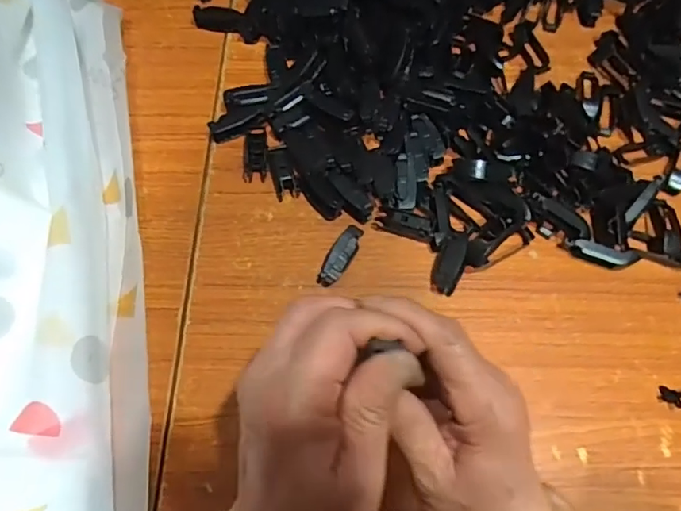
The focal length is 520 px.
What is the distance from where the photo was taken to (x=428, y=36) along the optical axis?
466 millimetres

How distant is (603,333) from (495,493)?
0.197 metres

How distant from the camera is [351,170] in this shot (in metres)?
0.425

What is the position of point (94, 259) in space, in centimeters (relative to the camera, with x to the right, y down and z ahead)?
(-17.8, 0.3, 37.9)

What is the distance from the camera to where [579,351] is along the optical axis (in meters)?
0.380

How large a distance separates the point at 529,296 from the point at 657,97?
23.7cm

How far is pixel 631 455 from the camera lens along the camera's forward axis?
13.65 inches

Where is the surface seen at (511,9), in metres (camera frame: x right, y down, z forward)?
(0.170, -0.245, 0.521)

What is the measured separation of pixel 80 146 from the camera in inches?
16.17

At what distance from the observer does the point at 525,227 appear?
1.350ft

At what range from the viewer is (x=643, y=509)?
1.094 ft

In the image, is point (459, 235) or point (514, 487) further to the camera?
point (459, 235)

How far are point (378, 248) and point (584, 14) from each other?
1.053ft

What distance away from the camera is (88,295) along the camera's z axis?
1.193 ft

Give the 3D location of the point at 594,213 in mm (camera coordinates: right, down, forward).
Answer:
(202, -34, 416)

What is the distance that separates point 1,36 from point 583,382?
540 millimetres

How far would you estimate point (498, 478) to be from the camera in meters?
0.239

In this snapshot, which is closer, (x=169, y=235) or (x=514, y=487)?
(x=514, y=487)

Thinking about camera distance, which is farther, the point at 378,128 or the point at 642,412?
the point at 378,128

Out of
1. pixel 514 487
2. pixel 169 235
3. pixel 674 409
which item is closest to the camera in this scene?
pixel 514 487

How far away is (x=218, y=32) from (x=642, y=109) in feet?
1.262

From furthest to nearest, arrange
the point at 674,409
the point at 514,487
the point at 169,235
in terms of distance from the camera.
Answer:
the point at 169,235
the point at 674,409
the point at 514,487

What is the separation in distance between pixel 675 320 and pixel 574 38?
0.283 m
